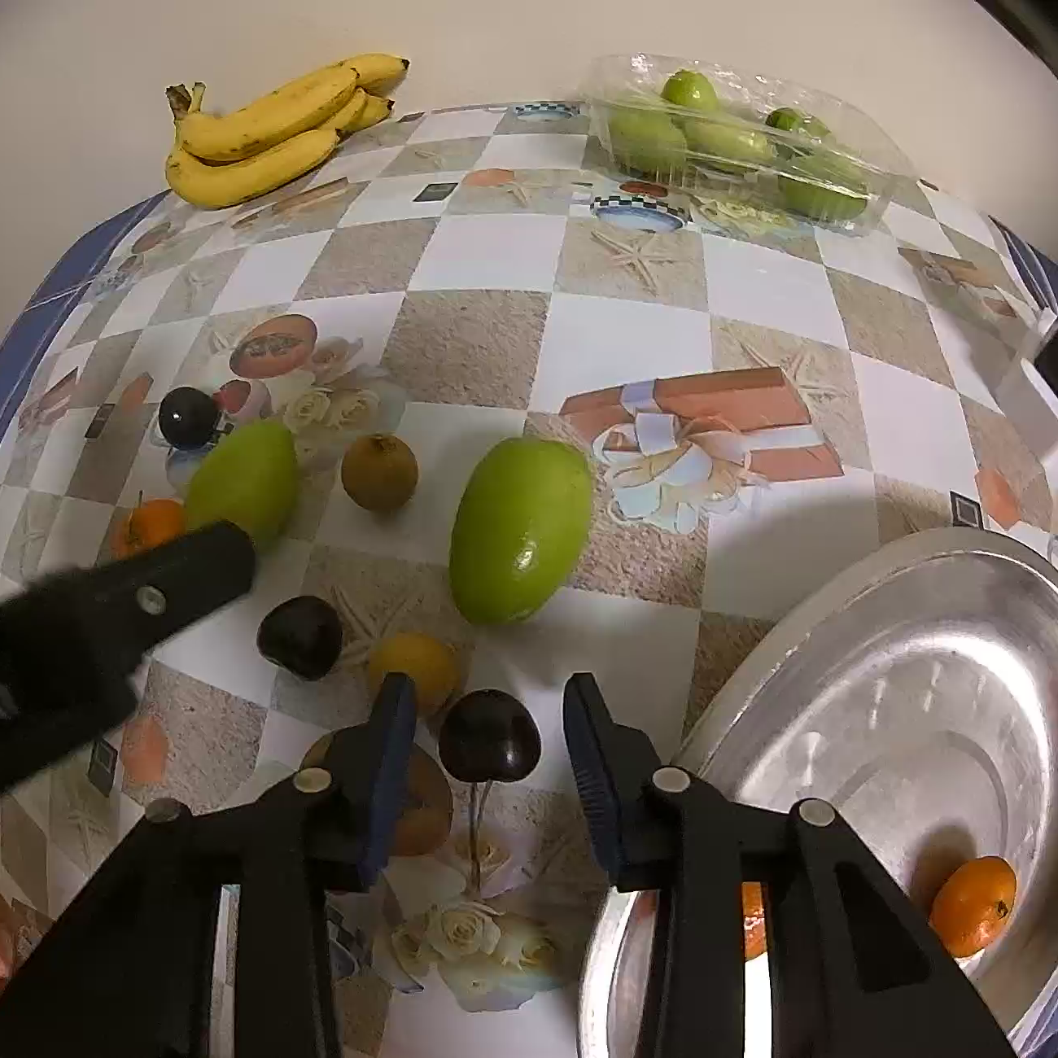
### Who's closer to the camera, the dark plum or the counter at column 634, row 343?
The dark plum.

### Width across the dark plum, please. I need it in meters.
Roughly 0.026 m.

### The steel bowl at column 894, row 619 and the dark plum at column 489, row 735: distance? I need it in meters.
Roughly 0.125 m.

